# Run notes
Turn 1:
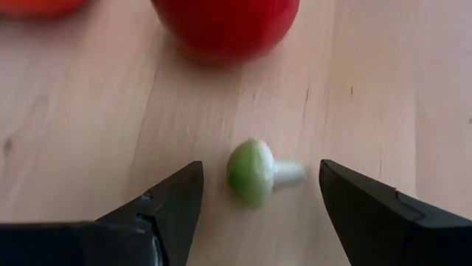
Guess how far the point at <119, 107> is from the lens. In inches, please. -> 5.3
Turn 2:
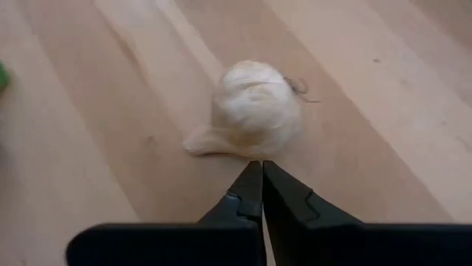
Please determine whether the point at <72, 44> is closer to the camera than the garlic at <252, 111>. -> No.
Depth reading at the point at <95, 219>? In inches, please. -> 5.8
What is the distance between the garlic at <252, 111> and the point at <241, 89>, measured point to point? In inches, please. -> 0.5
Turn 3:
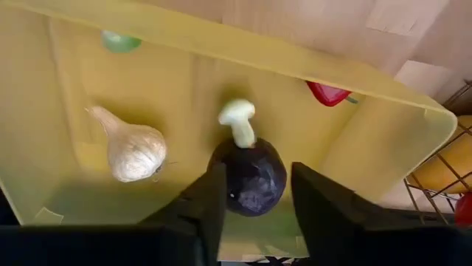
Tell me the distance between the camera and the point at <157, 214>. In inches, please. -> 2.5
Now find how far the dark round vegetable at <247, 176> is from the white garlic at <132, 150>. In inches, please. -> 3.7
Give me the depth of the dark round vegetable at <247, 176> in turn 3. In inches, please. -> 7.9
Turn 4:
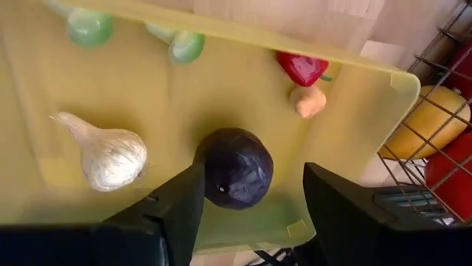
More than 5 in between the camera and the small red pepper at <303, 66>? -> Yes.
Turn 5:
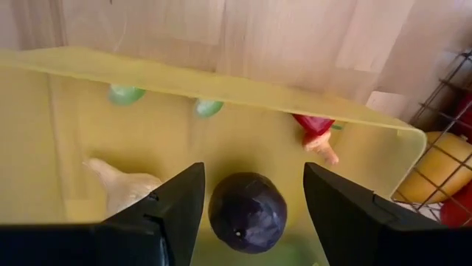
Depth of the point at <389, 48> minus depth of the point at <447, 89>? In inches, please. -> -1.3
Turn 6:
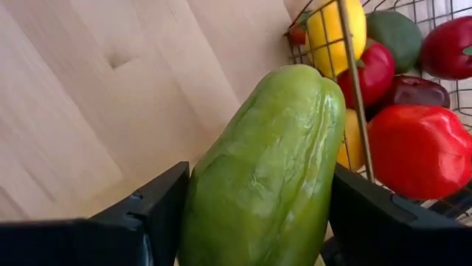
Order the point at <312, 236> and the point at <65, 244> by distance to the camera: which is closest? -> point at <65, 244>
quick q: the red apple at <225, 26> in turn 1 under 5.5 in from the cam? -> Yes.
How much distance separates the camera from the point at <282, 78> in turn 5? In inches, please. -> 7.7
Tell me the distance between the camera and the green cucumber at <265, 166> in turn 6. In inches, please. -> 3.2
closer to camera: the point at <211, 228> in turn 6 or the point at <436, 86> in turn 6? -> point at <211, 228> in turn 6
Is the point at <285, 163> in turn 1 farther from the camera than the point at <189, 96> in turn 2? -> No.
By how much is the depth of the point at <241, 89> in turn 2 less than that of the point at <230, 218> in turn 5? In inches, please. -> 3.9
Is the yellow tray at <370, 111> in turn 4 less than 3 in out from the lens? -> No.
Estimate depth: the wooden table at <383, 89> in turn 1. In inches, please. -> 5.5
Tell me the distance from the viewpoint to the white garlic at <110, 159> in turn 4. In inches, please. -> 6.8
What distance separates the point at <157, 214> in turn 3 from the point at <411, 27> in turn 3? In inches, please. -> 8.1
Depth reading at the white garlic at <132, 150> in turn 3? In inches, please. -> 7.3
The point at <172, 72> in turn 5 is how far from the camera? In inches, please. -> 6.0
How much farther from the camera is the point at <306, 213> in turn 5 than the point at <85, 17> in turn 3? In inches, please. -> 6.6
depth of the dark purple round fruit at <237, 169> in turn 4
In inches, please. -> 7.5
